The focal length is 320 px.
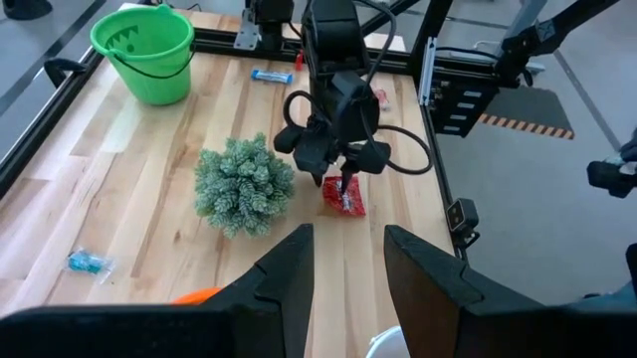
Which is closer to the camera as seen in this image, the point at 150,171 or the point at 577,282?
the point at 150,171

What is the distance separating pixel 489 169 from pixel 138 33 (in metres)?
1.788

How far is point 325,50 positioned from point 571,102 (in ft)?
8.816

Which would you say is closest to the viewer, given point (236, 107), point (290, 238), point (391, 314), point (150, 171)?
point (290, 238)

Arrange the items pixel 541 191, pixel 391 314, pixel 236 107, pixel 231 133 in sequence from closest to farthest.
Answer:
1. pixel 391 314
2. pixel 231 133
3. pixel 236 107
4. pixel 541 191

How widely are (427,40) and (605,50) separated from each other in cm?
323.2

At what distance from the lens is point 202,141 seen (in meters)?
0.608

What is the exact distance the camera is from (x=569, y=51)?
278.8 cm

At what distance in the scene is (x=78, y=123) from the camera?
23.47 inches

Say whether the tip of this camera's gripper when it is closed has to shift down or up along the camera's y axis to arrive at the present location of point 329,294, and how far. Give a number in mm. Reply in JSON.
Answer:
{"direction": "down", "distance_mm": 146}

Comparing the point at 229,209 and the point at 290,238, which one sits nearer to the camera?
the point at 290,238

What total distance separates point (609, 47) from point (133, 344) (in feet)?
13.298

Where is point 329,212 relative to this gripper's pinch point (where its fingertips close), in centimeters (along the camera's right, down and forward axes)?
(0.5, 3.3, 44.1)

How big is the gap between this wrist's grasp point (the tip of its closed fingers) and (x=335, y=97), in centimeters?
32.8

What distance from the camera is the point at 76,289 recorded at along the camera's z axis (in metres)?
0.431

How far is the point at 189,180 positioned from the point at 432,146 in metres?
0.482

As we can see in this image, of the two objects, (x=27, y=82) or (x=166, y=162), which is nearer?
(x=166, y=162)

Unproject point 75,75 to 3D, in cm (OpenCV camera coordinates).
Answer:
(-50.2, -21.8, 64.9)

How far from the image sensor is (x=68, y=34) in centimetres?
209.1

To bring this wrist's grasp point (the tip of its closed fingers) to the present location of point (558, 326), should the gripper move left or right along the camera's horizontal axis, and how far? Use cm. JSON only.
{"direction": "right", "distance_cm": 1.9}

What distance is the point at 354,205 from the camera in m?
0.557

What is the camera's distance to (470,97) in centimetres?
85.0

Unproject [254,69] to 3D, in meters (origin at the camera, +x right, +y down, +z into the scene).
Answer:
(-0.156, -0.264, 0.751)

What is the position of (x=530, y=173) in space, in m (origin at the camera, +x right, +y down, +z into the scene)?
(1.211, -0.049, 1.846)

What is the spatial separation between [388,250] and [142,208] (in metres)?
0.516

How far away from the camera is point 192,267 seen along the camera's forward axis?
470 millimetres

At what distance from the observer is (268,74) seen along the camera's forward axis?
73.1 cm
